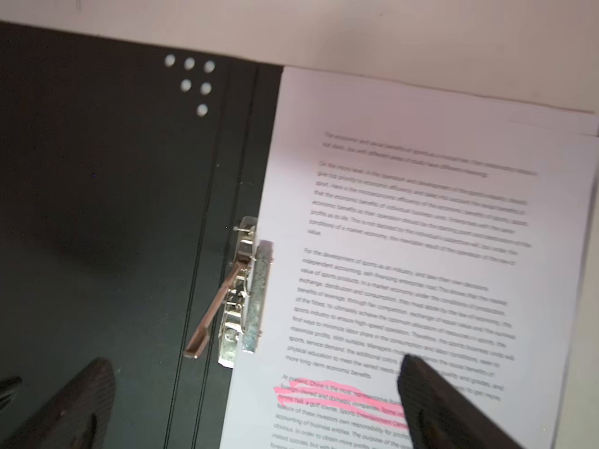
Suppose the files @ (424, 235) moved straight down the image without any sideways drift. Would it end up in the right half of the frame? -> yes
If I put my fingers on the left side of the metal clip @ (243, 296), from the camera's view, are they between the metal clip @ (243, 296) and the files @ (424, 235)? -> no
